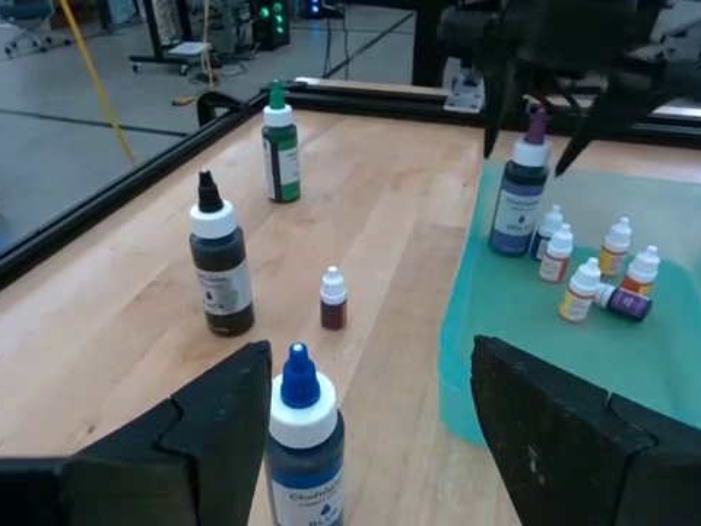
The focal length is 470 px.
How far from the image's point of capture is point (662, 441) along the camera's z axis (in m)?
0.06

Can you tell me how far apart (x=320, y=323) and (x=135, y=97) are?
164.26 inches

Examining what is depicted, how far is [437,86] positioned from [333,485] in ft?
3.41

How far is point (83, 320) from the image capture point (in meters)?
0.36

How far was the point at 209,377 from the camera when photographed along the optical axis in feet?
0.27

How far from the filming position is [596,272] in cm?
35.4

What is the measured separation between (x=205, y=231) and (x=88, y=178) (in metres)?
2.81

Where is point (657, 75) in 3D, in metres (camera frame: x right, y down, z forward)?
(0.202, -0.123, 0.322)

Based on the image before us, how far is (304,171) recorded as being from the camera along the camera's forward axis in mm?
585

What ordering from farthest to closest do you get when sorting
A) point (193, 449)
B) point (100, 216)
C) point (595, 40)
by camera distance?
point (100, 216) → point (595, 40) → point (193, 449)

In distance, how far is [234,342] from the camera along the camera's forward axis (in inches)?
13.45

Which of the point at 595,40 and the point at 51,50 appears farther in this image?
the point at 51,50

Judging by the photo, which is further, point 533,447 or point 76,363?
point 76,363

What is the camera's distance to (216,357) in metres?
0.33

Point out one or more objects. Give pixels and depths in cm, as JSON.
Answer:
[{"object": "tiny dark bottle", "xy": [332, 297], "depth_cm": 34.0}, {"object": "slim all-green bottle", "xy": [281, 143], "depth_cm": 46.5}, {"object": "upright brown black-capped bottle", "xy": [219, 263], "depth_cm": 31.0}, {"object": "upright white-shouldered blue-capped bottle", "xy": [301, 433], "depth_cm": 17.9}]

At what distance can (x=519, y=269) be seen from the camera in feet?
1.40

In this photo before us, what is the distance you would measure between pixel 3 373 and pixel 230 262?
176 millimetres

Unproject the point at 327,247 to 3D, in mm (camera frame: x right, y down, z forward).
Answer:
(-22, -14, 449)
